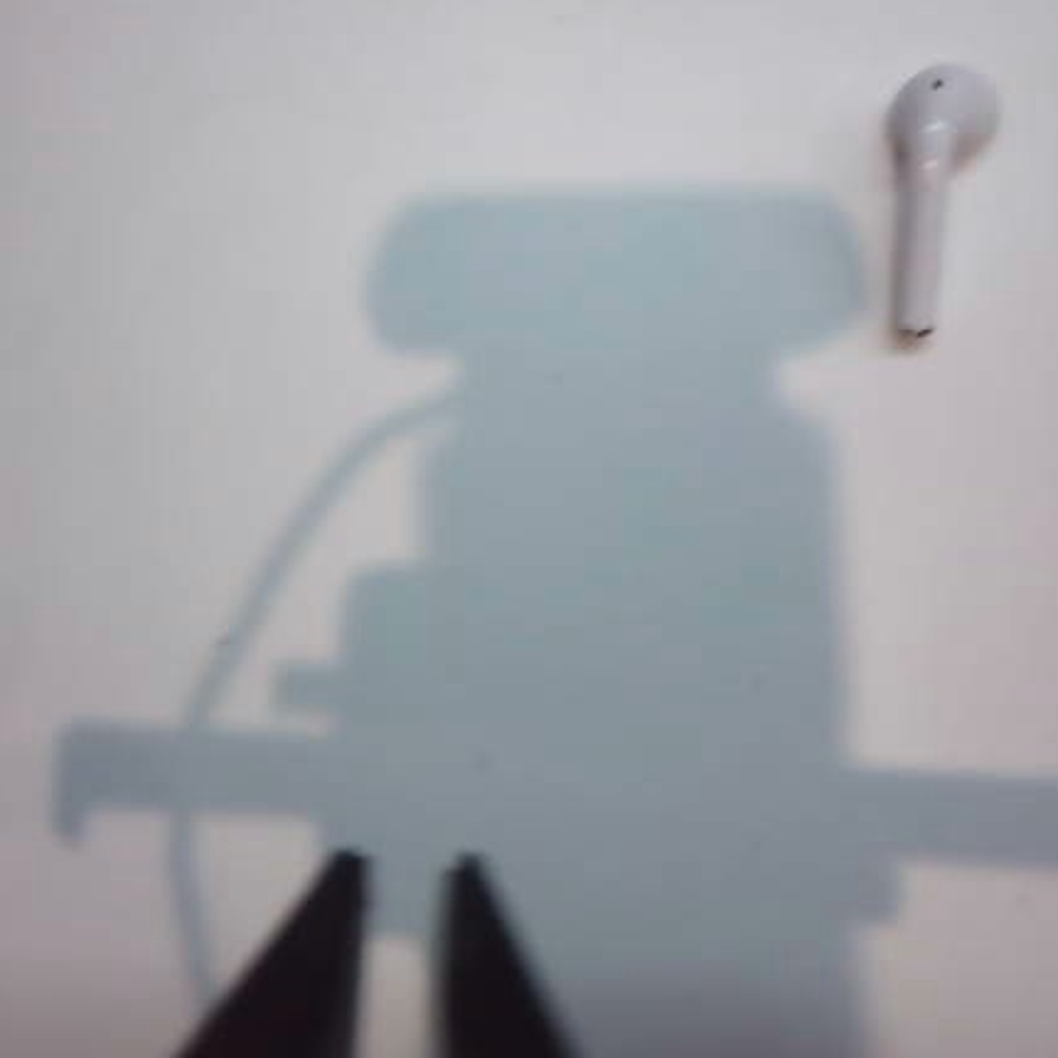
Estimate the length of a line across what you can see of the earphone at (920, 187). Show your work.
Real size ~ 3.8 cm
Edges: (891, 286), (958, 65)
Size in the image = sqrt((958 - 891)**2 + (286 - 65)**2) = 231 px
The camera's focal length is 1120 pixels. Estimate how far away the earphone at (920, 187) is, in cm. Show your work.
Depth = focal length * real size / size in the image = 1120 * 3.8 / 231 = 18.4 cm
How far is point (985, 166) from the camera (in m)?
0.19
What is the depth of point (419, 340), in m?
0.20
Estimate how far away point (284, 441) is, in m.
0.20
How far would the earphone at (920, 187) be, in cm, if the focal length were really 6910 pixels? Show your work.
Depth = focal length * real size / size in the image = 6910 * 3.8 / 231 = 113.7 cm
